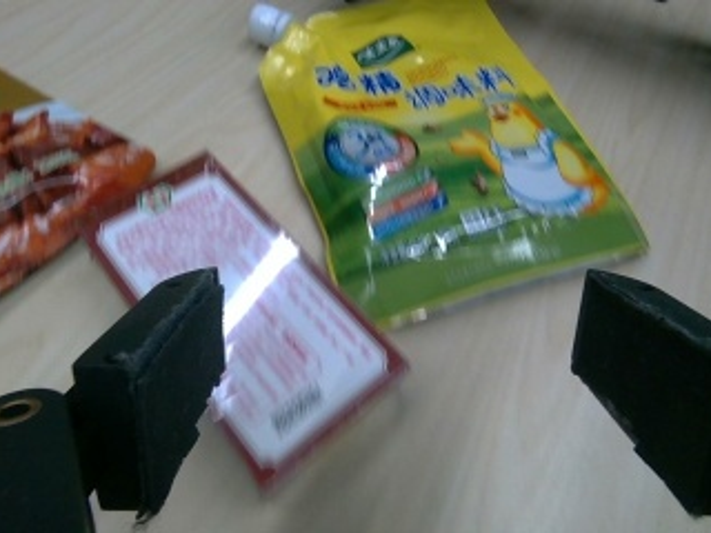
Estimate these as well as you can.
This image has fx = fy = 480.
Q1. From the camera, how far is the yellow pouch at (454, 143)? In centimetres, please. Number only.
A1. 22.1

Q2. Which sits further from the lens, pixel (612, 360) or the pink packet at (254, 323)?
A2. pink packet at (254, 323)

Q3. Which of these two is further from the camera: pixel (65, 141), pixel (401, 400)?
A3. pixel (65, 141)

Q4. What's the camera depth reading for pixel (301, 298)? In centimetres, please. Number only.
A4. 16.5

